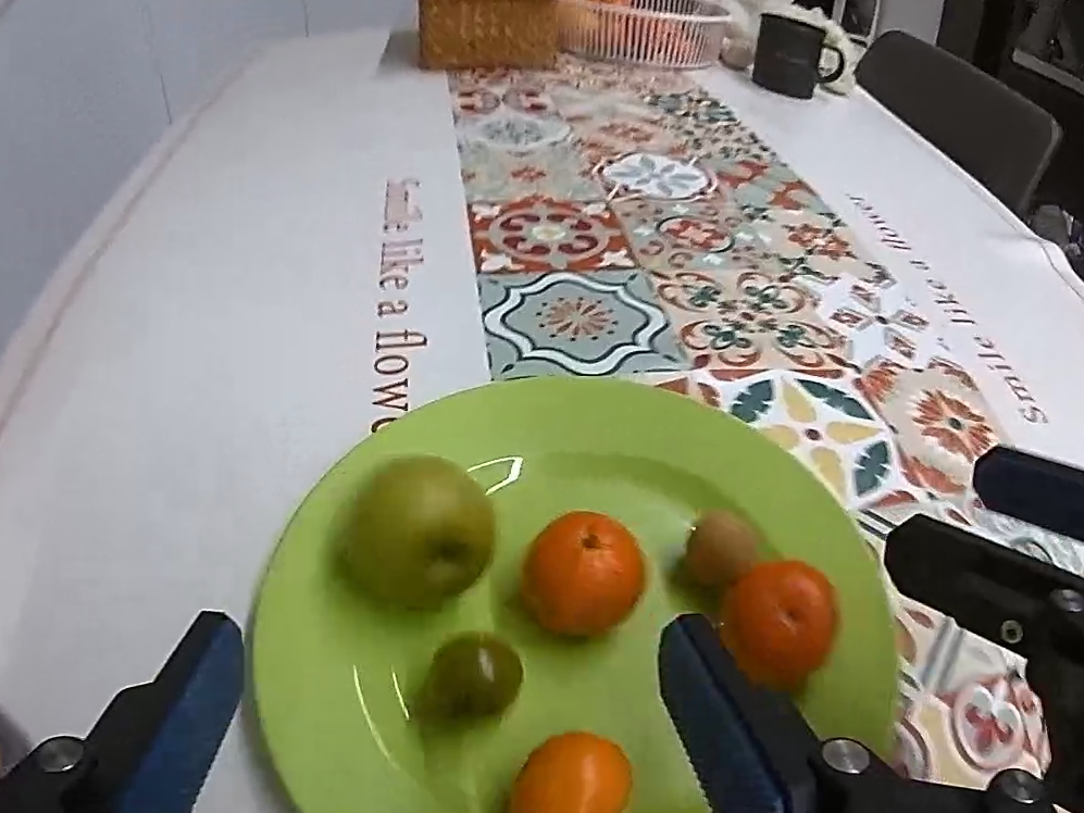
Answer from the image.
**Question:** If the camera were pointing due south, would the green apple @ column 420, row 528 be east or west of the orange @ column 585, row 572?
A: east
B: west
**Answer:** A

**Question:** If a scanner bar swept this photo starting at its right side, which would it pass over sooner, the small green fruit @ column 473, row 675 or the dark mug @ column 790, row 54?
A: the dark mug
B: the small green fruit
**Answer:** A

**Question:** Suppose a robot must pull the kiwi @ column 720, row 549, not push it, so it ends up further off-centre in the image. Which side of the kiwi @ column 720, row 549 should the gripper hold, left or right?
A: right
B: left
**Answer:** A

